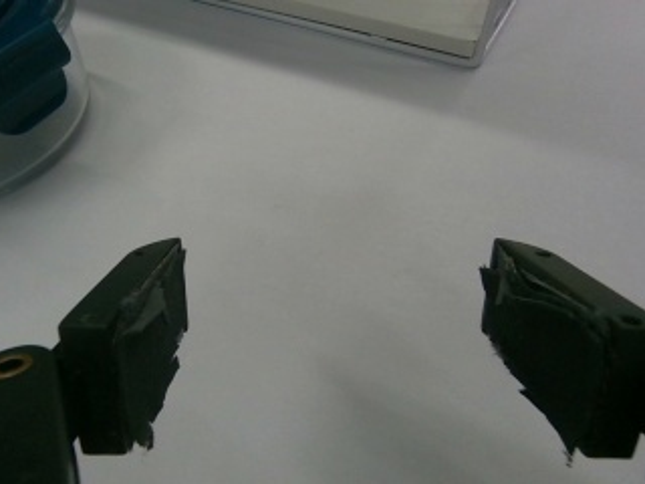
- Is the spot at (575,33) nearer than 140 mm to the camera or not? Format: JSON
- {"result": false}
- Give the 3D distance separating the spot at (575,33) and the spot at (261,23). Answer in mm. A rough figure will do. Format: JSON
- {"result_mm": 191}
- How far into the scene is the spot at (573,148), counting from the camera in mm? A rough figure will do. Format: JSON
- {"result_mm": 212}
